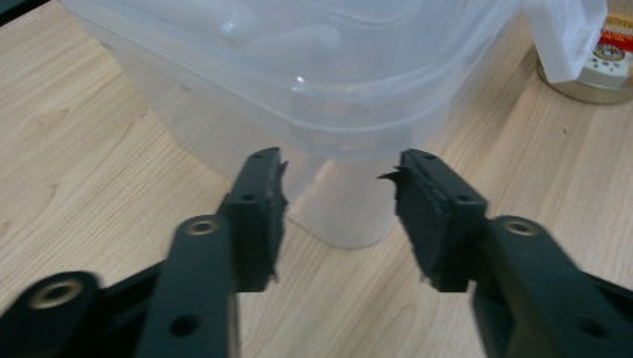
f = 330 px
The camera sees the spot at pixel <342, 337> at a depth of 0.152 metres.
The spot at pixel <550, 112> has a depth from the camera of 0.214 metres.
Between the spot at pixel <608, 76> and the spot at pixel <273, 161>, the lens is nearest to the spot at pixel <273, 161>.
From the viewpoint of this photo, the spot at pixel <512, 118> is 0.213 metres away.
